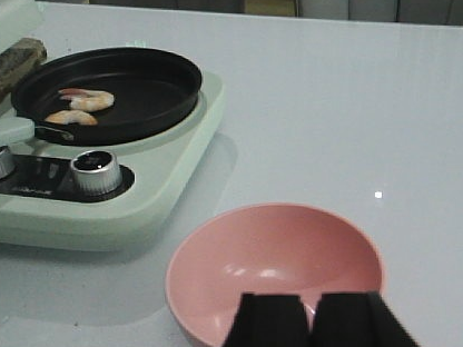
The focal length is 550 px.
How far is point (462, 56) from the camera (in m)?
0.78
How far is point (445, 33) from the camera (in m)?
0.85
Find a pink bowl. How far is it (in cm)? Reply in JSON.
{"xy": [277, 248], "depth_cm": 38.7}
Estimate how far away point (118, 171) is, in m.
0.41
